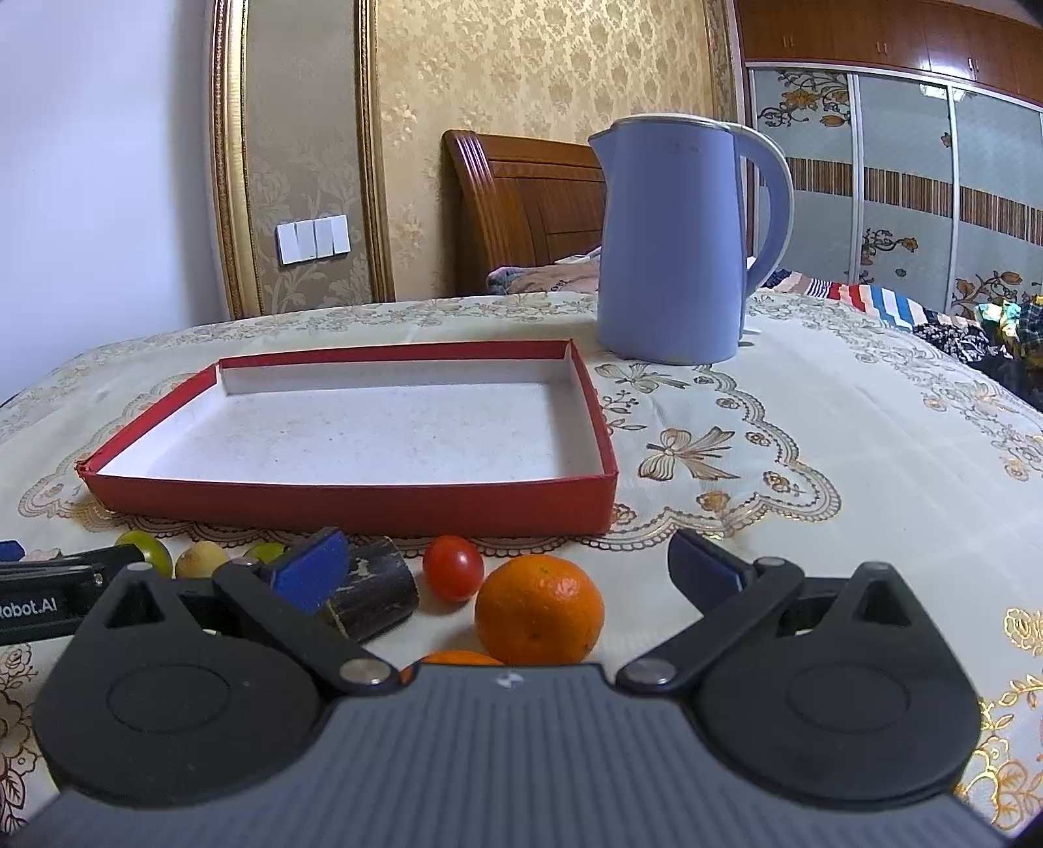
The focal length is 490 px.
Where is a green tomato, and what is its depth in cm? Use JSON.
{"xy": [154, 552], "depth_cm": 17.5}
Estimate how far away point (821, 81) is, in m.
2.253
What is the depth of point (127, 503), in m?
0.221
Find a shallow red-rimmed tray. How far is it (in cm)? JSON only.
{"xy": [454, 437], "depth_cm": 30.7}
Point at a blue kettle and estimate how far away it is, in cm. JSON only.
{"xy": [675, 284], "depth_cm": 40.3}
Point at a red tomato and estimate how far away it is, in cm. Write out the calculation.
Position in the image: (454, 566)
Edge pixels: (422, 568), (484, 568)
Size in pixels = 484 - 422 = 62 px
Physical size ≈ 2.4 cm
Depth = focal length * physical size / size in pixels = 490 * 2.4 / 62 = 19.0 cm
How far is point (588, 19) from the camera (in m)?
1.411
